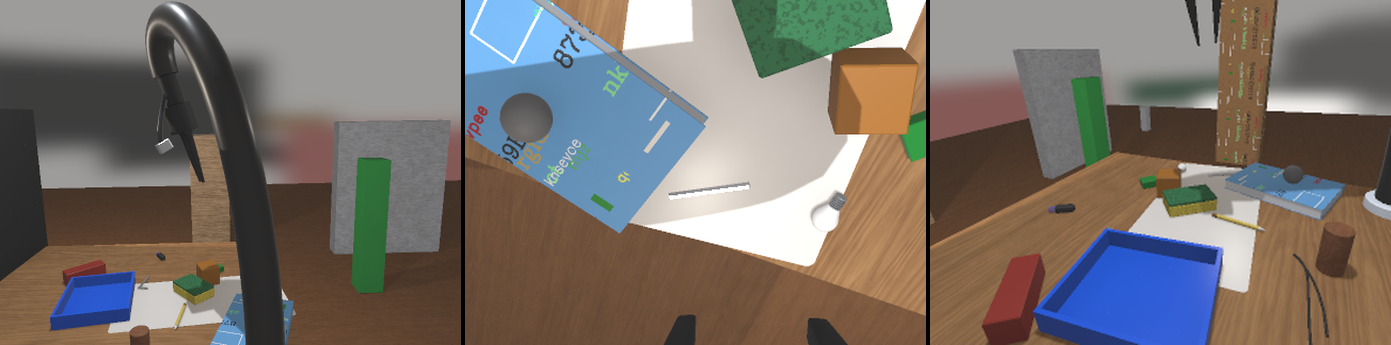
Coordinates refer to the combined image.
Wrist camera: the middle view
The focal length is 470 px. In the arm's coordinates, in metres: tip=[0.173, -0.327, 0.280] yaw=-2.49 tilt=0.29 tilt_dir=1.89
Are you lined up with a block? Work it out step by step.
Block: at (871, 90)
Where the gripper would land: (764, 46)
Offset right in the picture ≈ 0.076 m
Offset up in the picture ≈ -0.021 m
Picture right, in the arm's axes = (cos(yaw), sin(yaw)) = (cos(-2.49), sin(-2.49)) = (-0.795, -0.606)
Picture up, in the arm's axes = (-sin(yaw), cos(yaw)) = (0.606, -0.795)
Move = offset right · picture right + offset up · picture up = 0.076 · (-0.795, -0.606) + (-0.021) · (0.606, -0.795) = (-0.073, -0.029) m
Target = tip + move = (0.173, -0.327) + (-0.073, -0.029) = (0.100, -0.356) m
Distance to move = √((-0.073)² + (-0.029)²) = 0.079 m
Lined up (within 0.02 m)? 0.079 ≥ 0.02, so no
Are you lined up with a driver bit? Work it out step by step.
Driver bit: at (710, 191)
Where the gripper would land: (764, 46)
Offset right in the picture ≈ -0.039 m
Offset up in the picture ≈ -0.138 m
Picture right, in the arm's axes = (cos(yaw), sin(yaw)) = (cos(-2.49), sin(-2.49)) = (-0.795, -0.606)
Picture up, in the arm's axes = (-sin(yaw), cos(yaw)) = (0.606, -0.795)
Move = offset right · picture right + offset up · picture up = -0.039 · (-0.795, -0.606) + (-0.138) · (0.606, -0.795) = (-0.053, 0.133) m
Target = tip + move = (0.173, -0.327) + (-0.053, 0.133) = (0.120, -0.194) m
Distance to move = √((-0.053)² + 0.133²) = 0.143 m
Lined up (within 0.02 m)? 0.143 ≥ 0.02, so no
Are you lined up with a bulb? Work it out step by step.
Bulb: at (828, 213)
Where the gripper would land: (764, 46)
Offset right in the picture ≈ 0.066 m
Offset up in the picture ≈ -0.144 m
Picture right, in the arm's axes = (cos(yaw), sin(yaw)) = (cos(-2.49), sin(-2.49)) = (-0.795, -0.606)
Picture up, in the arm's axes = (-sin(yaw), cos(yaw)) = (0.606, -0.795)
Move = offset right · picture right + offset up · picture up = 0.066 · (-0.795, -0.606) + (-0.144) · (0.606, -0.795) = (-0.140, 0.074) m
Target = tip + move = (0.173, -0.327) + (-0.140, 0.074) = (0.033, -0.253) m
Distance to move = √((-0.140)² + 0.074²) = 0.158 m
Lined up (within 0.02 m)? 0.158 ≥ 0.02, so no
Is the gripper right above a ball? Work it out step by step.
Ball: at (526, 117)
Where the gripper would land: (764, 46)
Offset right in the picture ≈ -0.176 m
Offset up in the picture ≈ -0.056 m
Picture right, in the arm's axes = (cos(yaw), sin(yaw)) = (cos(-2.49), sin(-2.49)) = (-0.795, -0.606)
Picture up, in the arm's axes = (-sin(yaw), cos(yaw)) = (0.606, -0.795)
Move = offset right · picture right + offset up · picture up = -0.176 · (-0.795, -0.606) + (-0.056) · (0.606, -0.795) = (0.106, 0.151) m
Target = tip + move = (0.173, -0.327) + (0.106, 0.151) = (0.279, -0.176) m
Distance to move = √(0.106² + 0.151²) = 0.184 m
Lined up (within 0.02 m)? 0.184 ≥ 0.02, so no
